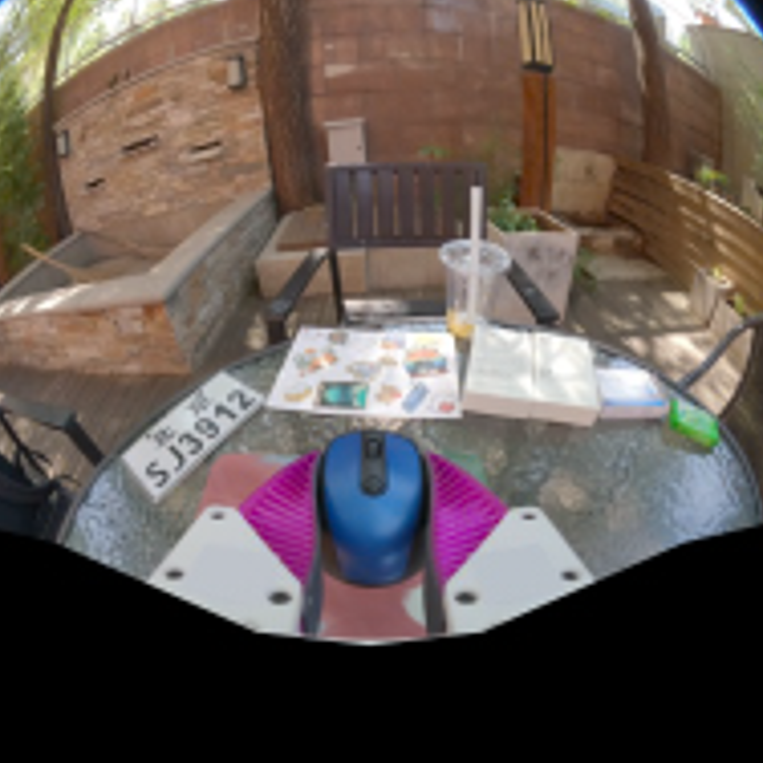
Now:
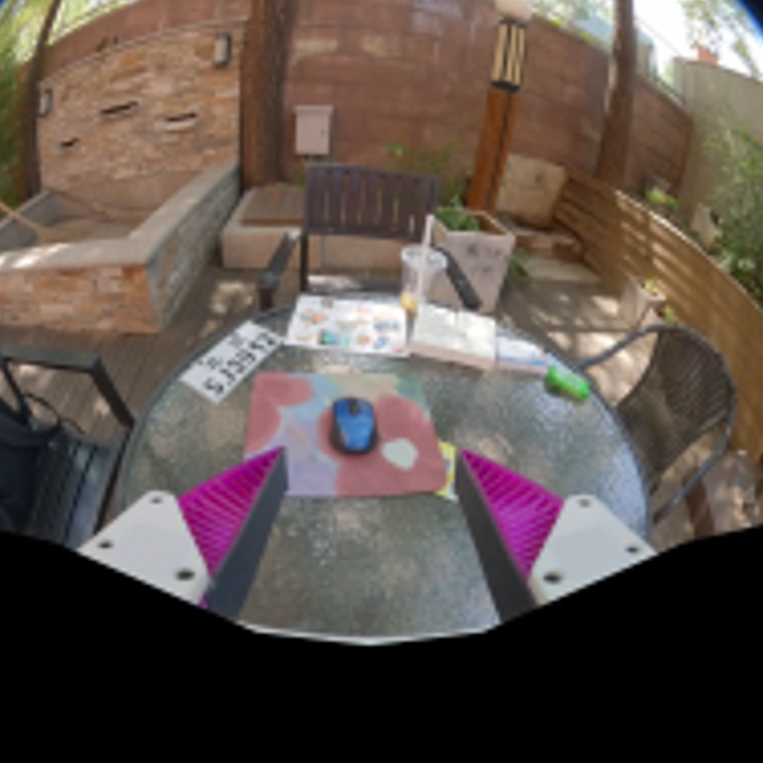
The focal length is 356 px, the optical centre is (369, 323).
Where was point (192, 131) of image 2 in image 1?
[219, 159]
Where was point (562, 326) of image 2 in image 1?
[636, 330]
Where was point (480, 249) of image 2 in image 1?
[543, 251]
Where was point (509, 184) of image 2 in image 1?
[560, 180]
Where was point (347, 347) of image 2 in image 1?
[361, 407]
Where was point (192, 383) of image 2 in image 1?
[133, 465]
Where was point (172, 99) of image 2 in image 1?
[194, 128]
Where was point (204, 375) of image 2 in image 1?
[150, 454]
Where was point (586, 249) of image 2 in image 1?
[647, 242]
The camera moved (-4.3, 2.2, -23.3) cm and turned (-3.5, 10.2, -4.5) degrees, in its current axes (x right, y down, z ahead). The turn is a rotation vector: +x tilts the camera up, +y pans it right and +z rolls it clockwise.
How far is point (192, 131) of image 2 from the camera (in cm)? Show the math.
Same point in image 1: (219, 159)
Lens distortion: too large to triangulate
Depth ≈ 251.1 cm
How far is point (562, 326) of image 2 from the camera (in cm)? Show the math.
Same point in image 1: (636, 330)
Lens distortion: too large to triangulate
Depth ≈ 208.9 cm
